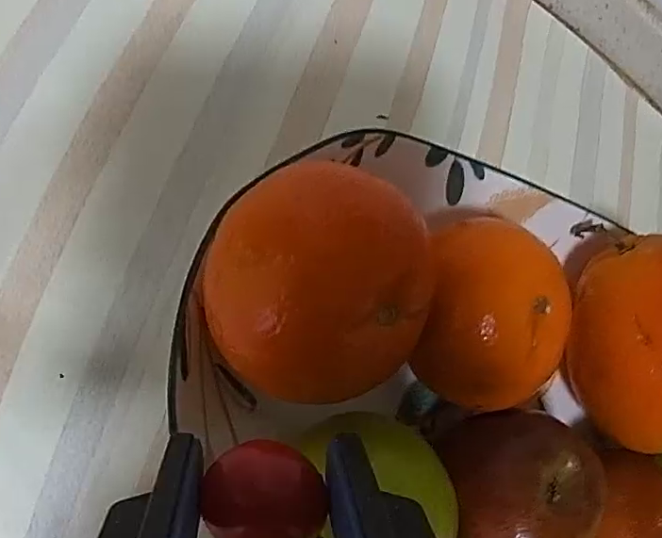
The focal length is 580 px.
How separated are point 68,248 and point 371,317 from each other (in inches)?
3.89

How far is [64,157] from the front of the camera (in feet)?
0.564

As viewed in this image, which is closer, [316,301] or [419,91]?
[316,301]

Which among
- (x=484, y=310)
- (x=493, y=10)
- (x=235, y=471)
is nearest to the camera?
(x=235, y=471)

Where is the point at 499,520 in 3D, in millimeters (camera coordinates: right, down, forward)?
(50, 71, 151)

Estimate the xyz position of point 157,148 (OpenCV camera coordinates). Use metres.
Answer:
(-0.058, -0.041, 0.186)

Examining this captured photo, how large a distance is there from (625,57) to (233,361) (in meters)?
0.296

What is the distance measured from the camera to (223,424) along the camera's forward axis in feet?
0.505

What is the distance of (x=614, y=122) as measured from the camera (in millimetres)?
296

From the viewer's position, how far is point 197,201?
189 mm

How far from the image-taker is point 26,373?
0.157m

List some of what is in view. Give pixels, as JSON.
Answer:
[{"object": "green apple", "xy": [398, 479]}]

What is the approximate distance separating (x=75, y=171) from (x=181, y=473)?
0.382 ft

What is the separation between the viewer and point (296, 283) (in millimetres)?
130

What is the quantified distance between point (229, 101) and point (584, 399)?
0.176 metres

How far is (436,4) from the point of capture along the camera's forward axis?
9.87 inches

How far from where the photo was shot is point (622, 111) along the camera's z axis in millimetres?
302

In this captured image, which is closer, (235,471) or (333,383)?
(235,471)
